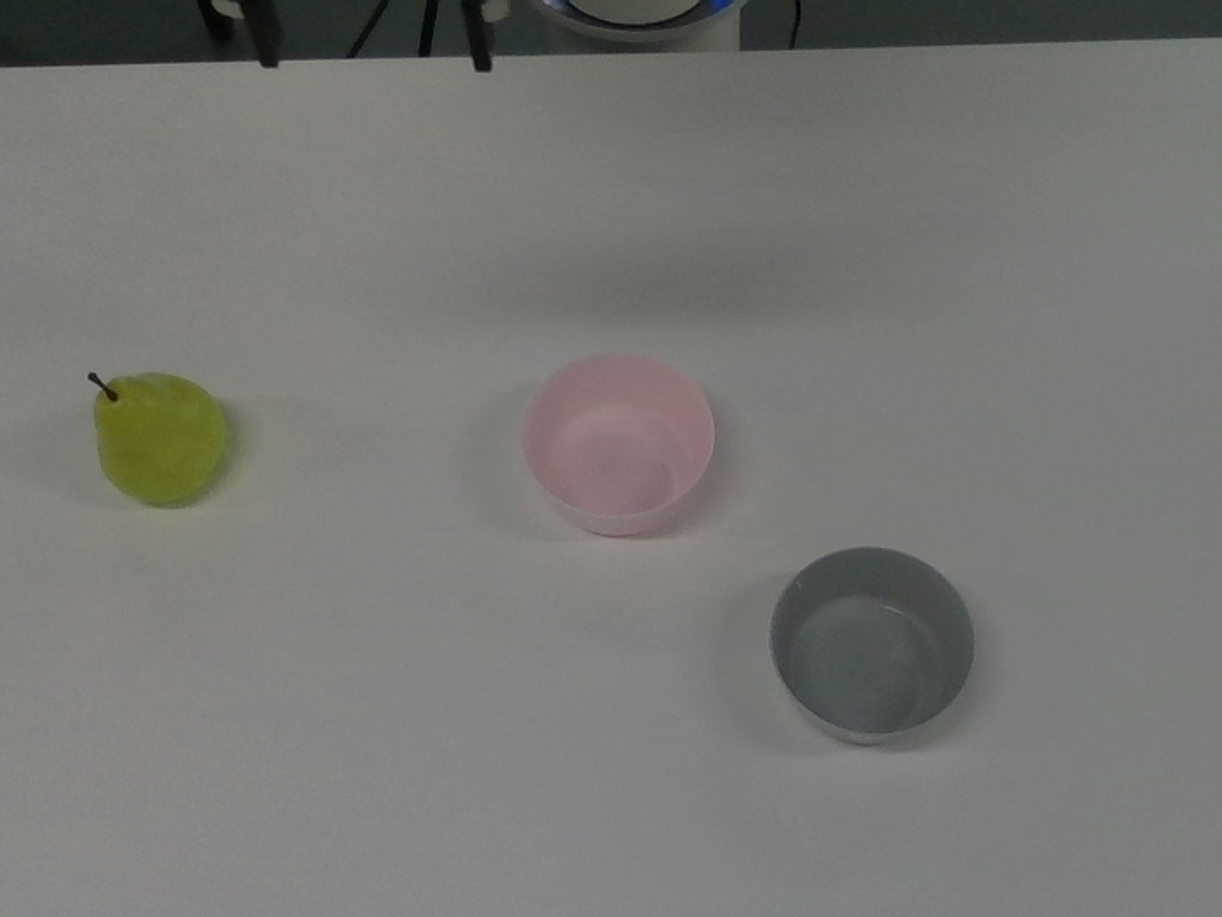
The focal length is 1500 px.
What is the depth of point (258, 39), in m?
0.64
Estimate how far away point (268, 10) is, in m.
0.65
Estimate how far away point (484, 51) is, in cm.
64.5
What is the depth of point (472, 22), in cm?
63.0
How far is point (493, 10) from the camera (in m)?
0.63
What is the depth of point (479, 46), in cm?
64.1
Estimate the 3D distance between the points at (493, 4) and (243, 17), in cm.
10.5
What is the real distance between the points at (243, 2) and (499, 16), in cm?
10.4
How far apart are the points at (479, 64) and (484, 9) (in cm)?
2.7
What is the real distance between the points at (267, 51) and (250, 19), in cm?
1.8
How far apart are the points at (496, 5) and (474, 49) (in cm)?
2.0
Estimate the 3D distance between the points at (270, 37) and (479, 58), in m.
0.09
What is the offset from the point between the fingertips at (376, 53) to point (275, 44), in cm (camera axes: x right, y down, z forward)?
-4.3, -0.2, -0.5
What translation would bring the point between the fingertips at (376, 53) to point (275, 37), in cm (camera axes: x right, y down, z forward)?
-4.3, -0.5, -0.5
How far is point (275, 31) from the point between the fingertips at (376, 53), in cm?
4.4
